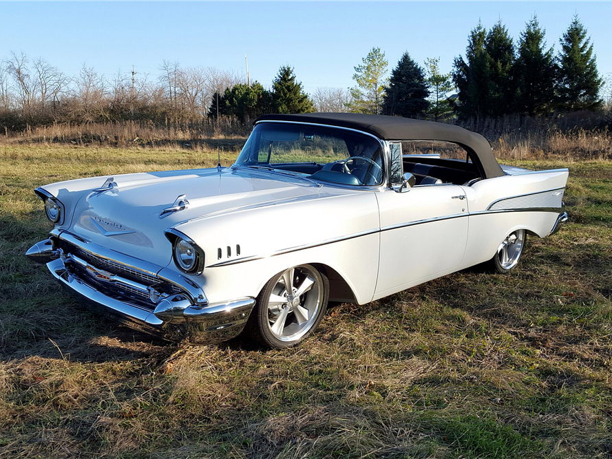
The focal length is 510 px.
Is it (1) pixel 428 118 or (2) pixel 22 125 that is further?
(1) pixel 428 118

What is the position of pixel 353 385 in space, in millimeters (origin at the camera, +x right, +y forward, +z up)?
(264, 2844, -871)

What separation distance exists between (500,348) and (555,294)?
136cm

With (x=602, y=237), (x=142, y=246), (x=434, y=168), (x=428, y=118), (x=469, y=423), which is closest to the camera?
(x=469, y=423)

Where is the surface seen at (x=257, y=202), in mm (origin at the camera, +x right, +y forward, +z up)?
(-299, 3119, 164)

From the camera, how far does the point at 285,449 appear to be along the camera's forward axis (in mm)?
2211

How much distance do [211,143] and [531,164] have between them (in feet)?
49.6

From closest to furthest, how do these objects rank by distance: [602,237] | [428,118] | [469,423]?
[469,423], [602,237], [428,118]

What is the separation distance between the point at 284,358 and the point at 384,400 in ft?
2.37

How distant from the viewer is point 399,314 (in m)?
3.92

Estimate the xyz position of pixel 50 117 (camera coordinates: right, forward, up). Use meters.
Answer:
(-15.46, 30.86, 6.79)

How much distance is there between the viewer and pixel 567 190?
928 centimetres

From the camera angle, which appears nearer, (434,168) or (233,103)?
(434,168)

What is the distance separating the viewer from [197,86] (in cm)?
4020

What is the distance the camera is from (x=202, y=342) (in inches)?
110

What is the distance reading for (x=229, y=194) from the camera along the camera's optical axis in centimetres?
328

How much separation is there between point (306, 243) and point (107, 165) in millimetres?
12138

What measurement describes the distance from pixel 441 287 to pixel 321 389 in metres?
2.13

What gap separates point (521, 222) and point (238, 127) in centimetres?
2813

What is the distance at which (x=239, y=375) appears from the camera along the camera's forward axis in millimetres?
2937

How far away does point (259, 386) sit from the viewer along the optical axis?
9.27ft

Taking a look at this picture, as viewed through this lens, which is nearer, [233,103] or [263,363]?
[263,363]

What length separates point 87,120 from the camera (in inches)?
1211
